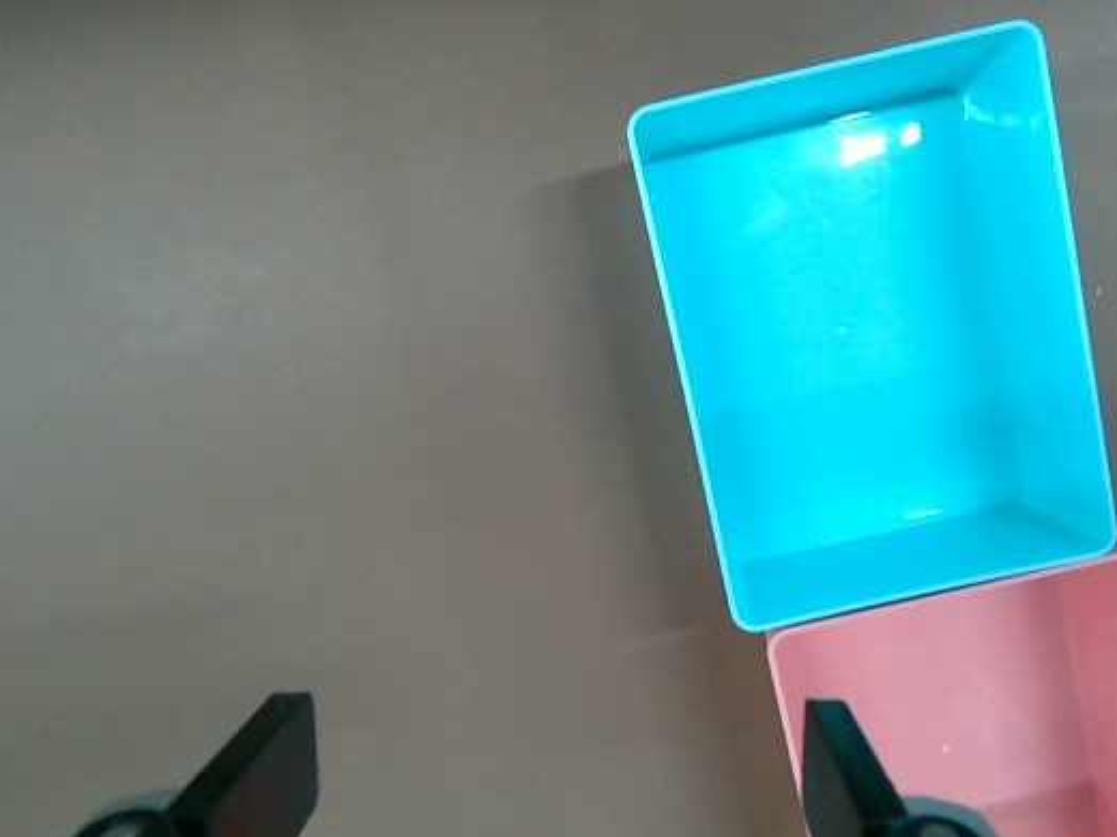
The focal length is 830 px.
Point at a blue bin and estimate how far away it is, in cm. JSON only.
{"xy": [858, 217], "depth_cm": 57.8}
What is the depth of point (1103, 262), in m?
0.581
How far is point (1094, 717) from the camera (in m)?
0.607
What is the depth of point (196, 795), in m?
0.116
